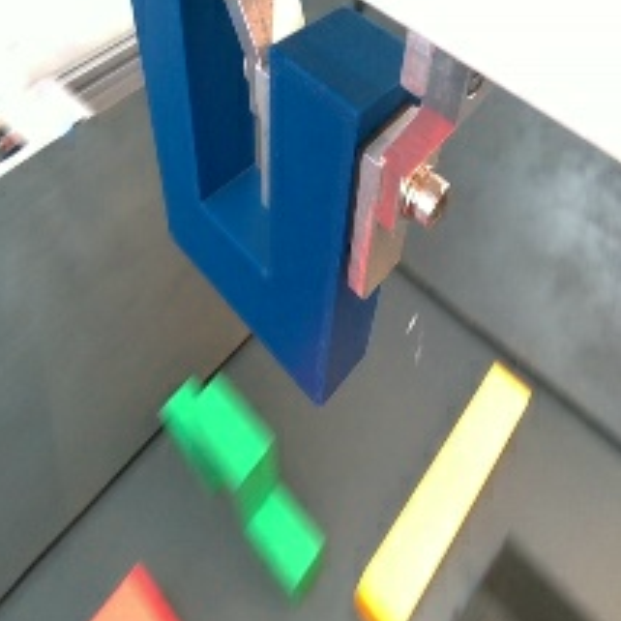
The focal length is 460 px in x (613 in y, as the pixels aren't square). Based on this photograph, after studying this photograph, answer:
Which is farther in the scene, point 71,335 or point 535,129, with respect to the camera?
point 535,129

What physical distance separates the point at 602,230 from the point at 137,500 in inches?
18.33

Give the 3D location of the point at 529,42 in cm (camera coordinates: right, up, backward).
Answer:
(3.2, 3.0, -6.8)

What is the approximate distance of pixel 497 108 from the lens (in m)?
0.477

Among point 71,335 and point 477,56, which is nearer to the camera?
point 477,56

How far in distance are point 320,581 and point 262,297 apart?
248 mm

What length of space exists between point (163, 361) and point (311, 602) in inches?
8.10

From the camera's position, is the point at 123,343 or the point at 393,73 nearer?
the point at 393,73

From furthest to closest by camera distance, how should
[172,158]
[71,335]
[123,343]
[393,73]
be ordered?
[123,343], [71,335], [172,158], [393,73]

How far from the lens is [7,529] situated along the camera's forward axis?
1.141 feet

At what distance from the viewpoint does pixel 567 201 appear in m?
0.446

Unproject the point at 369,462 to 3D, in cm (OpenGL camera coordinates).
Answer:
(5.4, -10.4, -41.5)

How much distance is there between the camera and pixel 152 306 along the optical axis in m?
0.415

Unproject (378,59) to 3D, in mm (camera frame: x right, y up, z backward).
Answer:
(19, 52, -126)

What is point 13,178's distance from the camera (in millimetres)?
355

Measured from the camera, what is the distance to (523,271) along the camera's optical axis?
46.2 centimetres

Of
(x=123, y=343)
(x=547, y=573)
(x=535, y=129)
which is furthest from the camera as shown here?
(x=535, y=129)

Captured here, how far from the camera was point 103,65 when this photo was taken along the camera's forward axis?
0.742 metres

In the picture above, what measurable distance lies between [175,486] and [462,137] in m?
0.394

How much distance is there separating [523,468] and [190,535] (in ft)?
0.984

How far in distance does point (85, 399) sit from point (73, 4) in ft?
1.906

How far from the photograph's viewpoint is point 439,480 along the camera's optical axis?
369mm

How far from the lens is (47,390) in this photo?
1.200 ft
